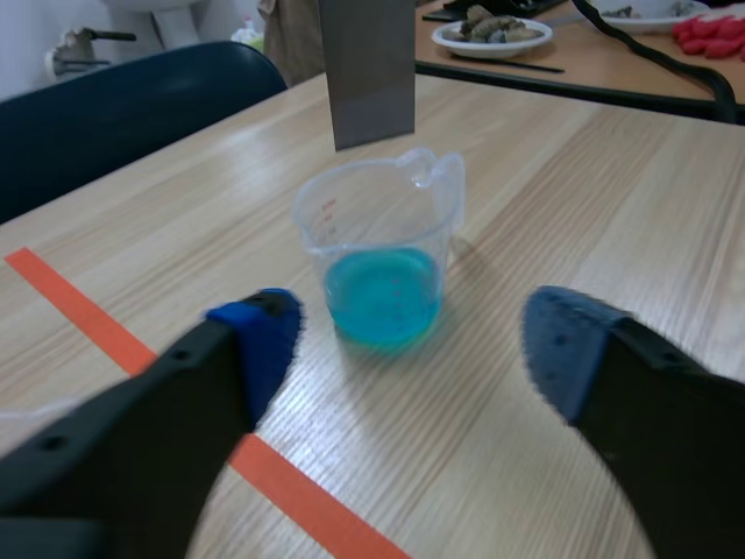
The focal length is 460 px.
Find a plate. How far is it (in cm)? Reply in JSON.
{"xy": [463, 49], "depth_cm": 65.8}
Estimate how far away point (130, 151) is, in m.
0.554
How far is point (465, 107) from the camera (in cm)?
55.2
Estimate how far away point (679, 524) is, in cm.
8.2
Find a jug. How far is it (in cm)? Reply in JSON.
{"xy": [378, 220], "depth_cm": 31.8}
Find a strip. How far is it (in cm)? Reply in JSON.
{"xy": [330, 523], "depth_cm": 21.2}
